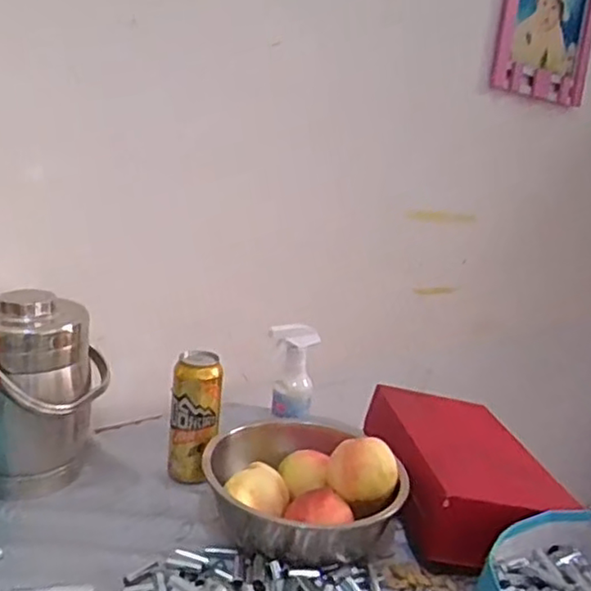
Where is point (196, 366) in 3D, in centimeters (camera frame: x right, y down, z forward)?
(-12.9, 9.2, 83.4)

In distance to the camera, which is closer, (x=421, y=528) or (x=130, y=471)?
(x=421, y=528)

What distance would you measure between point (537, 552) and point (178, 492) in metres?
0.43

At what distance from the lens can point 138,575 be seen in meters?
0.68

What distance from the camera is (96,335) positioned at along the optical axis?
98.6cm

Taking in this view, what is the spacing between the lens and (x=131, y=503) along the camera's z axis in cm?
80.7

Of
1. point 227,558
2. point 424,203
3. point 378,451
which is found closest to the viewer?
point 227,558

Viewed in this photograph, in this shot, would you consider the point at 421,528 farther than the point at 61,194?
No

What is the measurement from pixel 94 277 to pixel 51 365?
0.717 ft

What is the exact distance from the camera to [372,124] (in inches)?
58.45

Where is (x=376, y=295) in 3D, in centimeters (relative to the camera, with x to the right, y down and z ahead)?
(18.9, -0.1, 149.2)

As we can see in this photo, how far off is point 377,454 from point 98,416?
1.536 ft

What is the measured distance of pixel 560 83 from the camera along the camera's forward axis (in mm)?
1481

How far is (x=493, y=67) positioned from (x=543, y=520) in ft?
3.19

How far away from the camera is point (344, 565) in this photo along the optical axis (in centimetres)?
70.4

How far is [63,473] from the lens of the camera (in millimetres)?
829

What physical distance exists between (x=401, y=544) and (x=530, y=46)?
43.54 inches

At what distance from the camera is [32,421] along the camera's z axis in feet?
2.60

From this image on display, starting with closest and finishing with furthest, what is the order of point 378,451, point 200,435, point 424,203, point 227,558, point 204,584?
point 204,584 → point 227,558 → point 378,451 → point 200,435 → point 424,203

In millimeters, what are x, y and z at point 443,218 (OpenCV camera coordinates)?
(335, -177, 1446)

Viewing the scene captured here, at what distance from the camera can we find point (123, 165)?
0.98m

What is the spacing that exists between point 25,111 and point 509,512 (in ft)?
2.66

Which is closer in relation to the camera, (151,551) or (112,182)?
(151,551)
